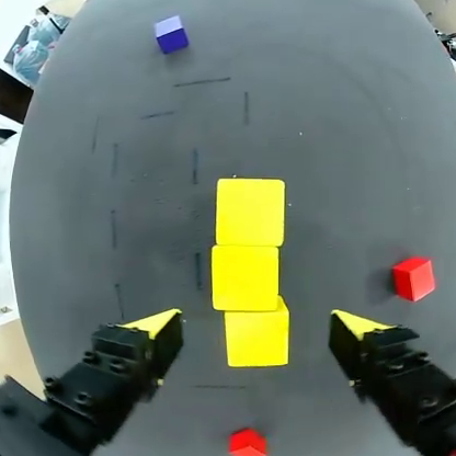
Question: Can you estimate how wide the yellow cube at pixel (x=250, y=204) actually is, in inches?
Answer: 1.2 in

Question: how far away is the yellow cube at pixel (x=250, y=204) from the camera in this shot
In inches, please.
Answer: 4.0 in

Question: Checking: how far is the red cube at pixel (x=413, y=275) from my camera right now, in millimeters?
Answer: 162 mm

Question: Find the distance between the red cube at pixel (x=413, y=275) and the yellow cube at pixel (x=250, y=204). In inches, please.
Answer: 6.3 in

